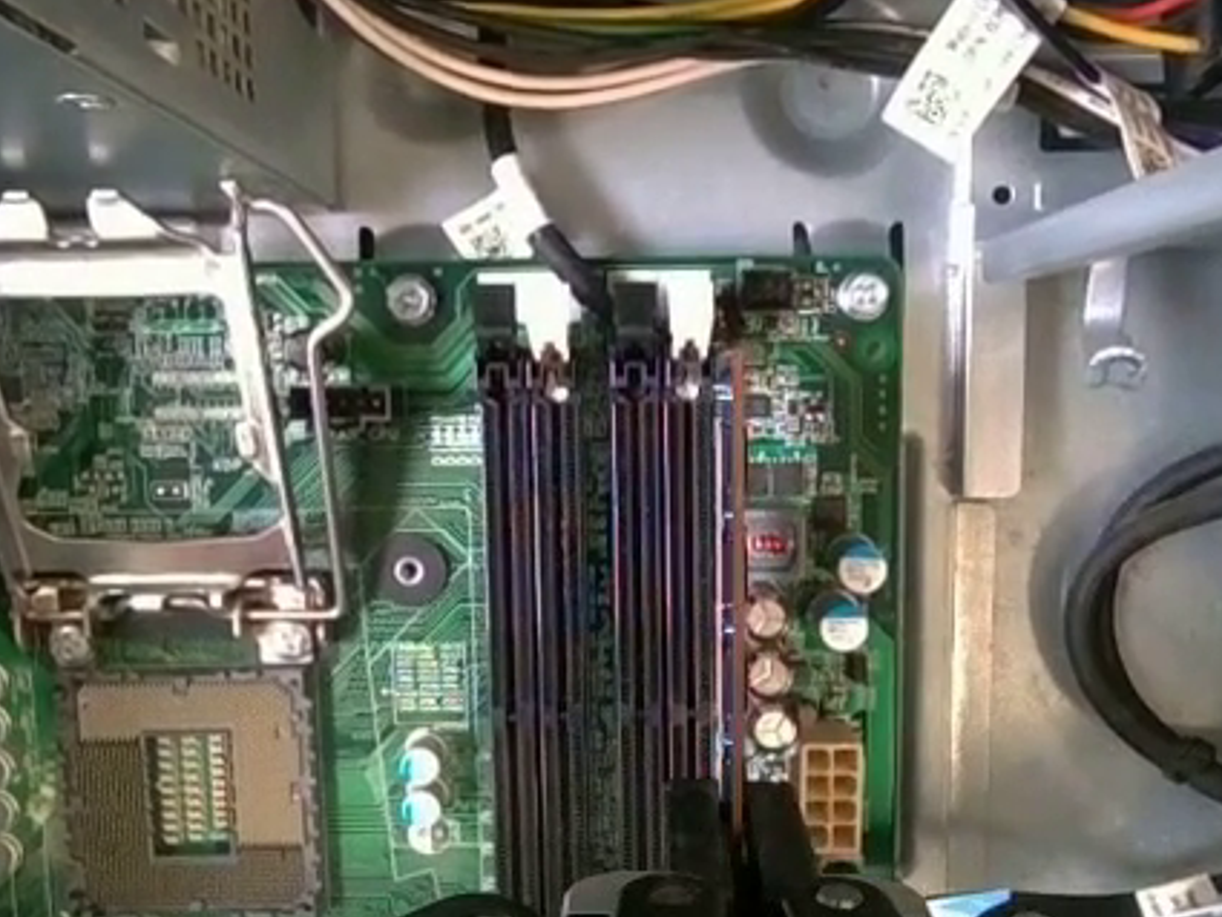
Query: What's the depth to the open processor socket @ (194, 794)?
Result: 18.9 cm
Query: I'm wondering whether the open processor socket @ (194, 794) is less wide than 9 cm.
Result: yes
